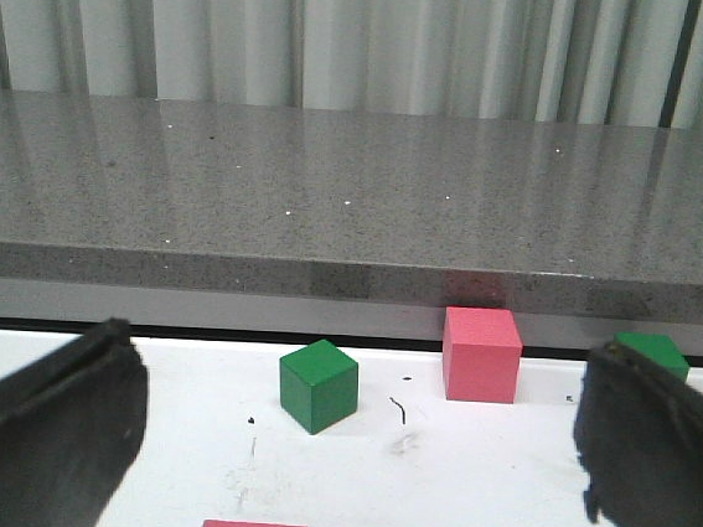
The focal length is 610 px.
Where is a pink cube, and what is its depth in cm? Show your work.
Pixel: (481, 346)
Opposite edges: (480, 400), (484, 308)
Size in the image = √((484 − 480)² + (400 − 308)²) = 92 px
Physical size ≈ 8.1 cm
Distance from the camera = focal length × physical size / size in the image = 610 × 8.1 / 92 = 53.7 cm
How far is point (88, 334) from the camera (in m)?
0.085
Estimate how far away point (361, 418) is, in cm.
51.1
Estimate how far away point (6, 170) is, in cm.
74.6
